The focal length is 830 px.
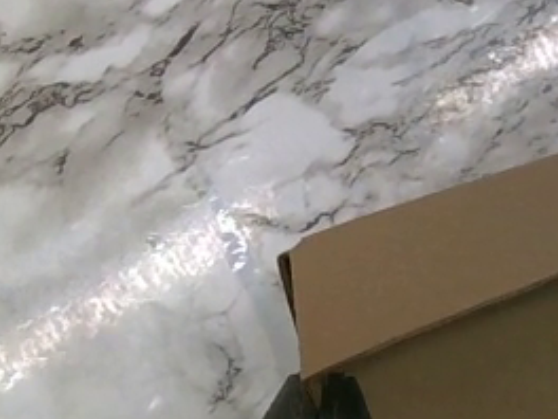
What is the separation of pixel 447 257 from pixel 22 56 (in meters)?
0.171

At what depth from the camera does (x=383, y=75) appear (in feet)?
0.838

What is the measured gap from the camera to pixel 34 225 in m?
0.264

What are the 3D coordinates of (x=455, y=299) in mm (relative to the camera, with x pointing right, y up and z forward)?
(29, -15, 133)

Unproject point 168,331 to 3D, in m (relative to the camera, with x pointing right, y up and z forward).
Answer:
(-0.034, -0.038, 0.259)

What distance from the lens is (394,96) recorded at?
25.5cm

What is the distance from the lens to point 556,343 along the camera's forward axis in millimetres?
160

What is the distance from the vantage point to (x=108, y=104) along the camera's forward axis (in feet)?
0.865

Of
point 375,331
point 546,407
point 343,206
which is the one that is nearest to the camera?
point 375,331

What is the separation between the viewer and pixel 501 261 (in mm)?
139

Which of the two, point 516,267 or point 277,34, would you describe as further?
point 277,34

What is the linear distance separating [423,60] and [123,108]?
0.093 metres

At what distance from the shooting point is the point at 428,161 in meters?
0.253

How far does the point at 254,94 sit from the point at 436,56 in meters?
0.057

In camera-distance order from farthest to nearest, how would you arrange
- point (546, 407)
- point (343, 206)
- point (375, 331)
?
point (343, 206)
point (546, 407)
point (375, 331)

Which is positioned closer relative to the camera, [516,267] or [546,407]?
[516,267]

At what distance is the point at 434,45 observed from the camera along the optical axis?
25.4 cm

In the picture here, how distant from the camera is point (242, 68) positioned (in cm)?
26.0

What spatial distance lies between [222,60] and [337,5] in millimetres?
38

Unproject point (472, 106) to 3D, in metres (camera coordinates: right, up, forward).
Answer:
(0.059, 0.031, 0.252)

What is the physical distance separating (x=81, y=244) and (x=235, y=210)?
49 millimetres

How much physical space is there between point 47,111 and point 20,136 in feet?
0.038
